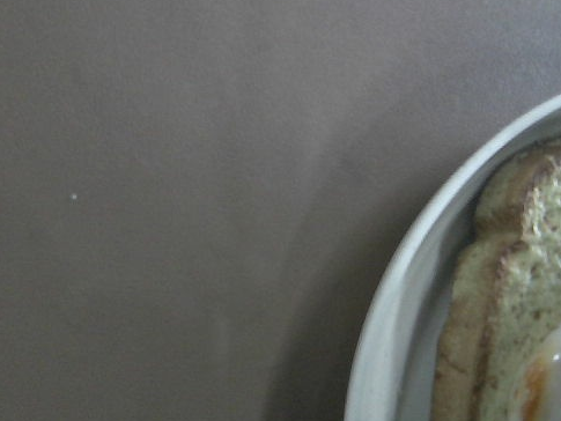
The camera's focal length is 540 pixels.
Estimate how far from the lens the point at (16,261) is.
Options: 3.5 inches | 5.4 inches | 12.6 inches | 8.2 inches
5.4 inches
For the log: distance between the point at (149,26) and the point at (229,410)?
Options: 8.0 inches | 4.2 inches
4.2 inches
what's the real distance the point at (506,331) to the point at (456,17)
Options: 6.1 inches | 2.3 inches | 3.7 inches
3.7 inches
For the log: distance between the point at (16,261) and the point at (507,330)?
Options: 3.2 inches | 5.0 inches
5.0 inches
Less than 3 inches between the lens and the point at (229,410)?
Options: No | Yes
No
